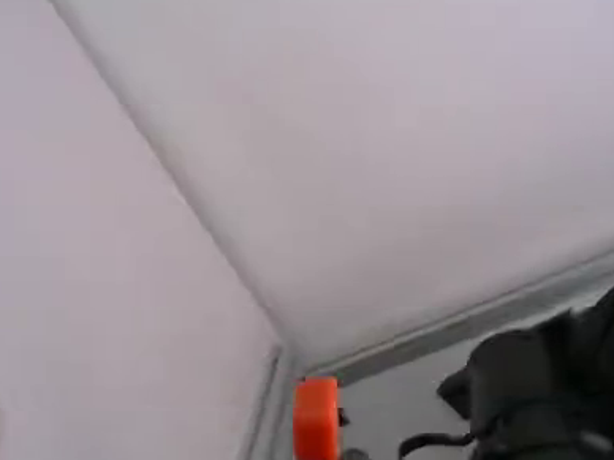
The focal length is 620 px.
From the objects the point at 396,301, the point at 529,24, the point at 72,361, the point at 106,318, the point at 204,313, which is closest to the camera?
the point at 72,361

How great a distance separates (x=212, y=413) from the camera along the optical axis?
0.79m

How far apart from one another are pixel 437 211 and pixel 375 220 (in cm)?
9.5

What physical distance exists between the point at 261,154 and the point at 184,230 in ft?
0.53

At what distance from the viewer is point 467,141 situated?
0.88 m

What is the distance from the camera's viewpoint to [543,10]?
0.79 metres

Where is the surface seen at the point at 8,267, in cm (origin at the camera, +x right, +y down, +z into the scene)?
(-28.3, 3.7, 59.5)

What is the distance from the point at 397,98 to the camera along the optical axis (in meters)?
0.87

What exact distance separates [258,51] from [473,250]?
0.43 meters

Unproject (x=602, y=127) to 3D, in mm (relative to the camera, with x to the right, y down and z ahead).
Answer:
(408, -142, 843)

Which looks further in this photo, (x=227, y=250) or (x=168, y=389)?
(x=227, y=250)

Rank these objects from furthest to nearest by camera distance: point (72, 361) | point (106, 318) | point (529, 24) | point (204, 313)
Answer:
1. point (204, 313)
2. point (529, 24)
3. point (106, 318)
4. point (72, 361)

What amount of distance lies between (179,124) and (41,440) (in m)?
0.52

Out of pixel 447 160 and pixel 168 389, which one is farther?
pixel 447 160

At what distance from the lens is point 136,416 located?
2.162 feet

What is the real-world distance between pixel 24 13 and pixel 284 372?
610 mm

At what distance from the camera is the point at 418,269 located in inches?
38.34

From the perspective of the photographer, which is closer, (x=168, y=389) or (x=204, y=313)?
(x=168, y=389)

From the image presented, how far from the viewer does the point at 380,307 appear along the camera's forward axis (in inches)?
39.84

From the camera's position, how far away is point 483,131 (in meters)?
0.87

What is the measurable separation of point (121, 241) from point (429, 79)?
46.2cm

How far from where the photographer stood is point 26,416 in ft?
1.76

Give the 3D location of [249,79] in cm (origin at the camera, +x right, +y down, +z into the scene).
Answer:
(-8.1, -21.1, 89.0)
